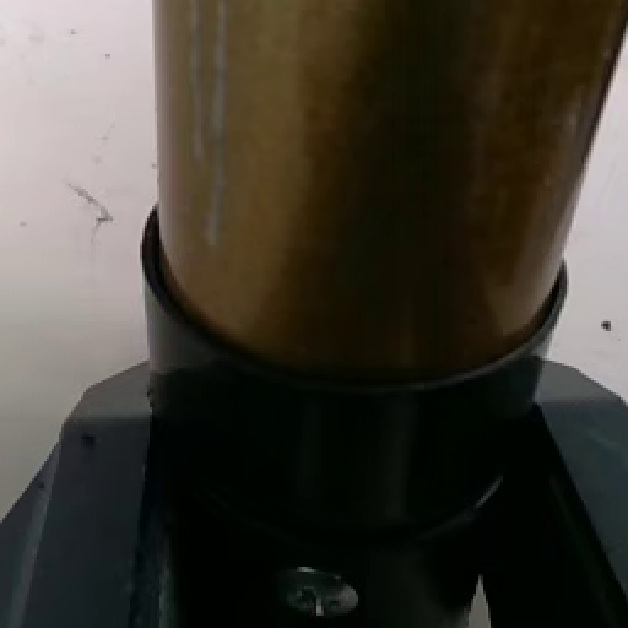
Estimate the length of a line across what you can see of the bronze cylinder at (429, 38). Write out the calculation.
Physical size: about 2.7 cm
Edge pixels: (158, 38), (619, 38)
Size in pixels = 619 - 158 = 461 px
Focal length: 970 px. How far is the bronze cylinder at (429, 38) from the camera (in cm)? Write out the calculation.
Distance from the camera = focal length * physical size / size in pixels = 970 * 2.7 / 461 = 5.7 cm
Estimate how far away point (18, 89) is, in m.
0.15
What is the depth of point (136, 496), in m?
0.07
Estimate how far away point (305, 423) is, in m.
0.06
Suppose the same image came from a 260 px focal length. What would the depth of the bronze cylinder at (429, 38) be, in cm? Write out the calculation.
Distance from the camera = focal length * physical size / size in pixels = 260 * 2.7 / 461 = 1.5 cm
